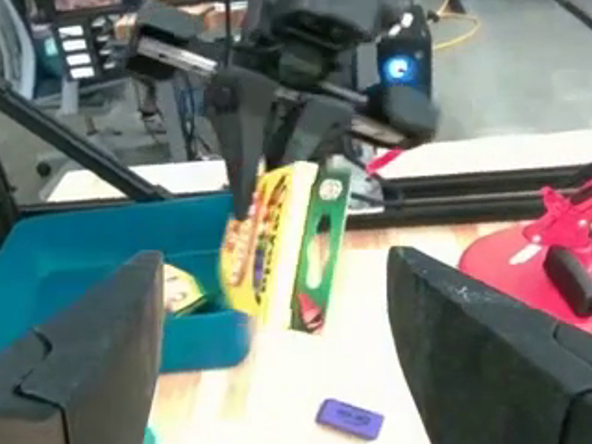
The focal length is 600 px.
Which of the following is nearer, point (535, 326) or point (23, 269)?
point (535, 326)

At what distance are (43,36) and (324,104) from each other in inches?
67.32

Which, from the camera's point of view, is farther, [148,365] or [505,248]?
[505,248]

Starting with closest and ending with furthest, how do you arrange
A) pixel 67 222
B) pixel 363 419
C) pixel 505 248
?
pixel 363 419 < pixel 505 248 < pixel 67 222

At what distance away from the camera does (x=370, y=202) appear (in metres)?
0.676

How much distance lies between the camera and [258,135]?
320mm

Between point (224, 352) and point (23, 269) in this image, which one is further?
point (23, 269)

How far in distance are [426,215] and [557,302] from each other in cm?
18.1

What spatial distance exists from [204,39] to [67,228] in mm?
393

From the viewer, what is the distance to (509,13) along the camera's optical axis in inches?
161.05

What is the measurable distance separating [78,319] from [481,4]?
15.507 ft

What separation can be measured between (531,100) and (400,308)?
304.6 centimetres

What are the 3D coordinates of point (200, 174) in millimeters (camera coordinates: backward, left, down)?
(-816, 131, -65)

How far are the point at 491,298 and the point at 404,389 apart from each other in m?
0.425

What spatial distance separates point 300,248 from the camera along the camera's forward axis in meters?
0.256

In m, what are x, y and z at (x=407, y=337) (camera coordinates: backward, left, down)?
(-0.103, -0.018, 0.019)

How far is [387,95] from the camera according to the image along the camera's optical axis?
1.159 feet

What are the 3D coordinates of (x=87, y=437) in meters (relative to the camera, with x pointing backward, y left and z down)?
(-0.065, 0.023, 0.023)

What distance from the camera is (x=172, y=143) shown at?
1.849m

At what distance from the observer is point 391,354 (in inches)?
20.55

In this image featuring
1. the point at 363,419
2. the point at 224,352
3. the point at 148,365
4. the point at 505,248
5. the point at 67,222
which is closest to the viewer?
the point at 148,365

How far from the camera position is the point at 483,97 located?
2.996m

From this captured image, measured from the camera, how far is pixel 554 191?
0.522 meters
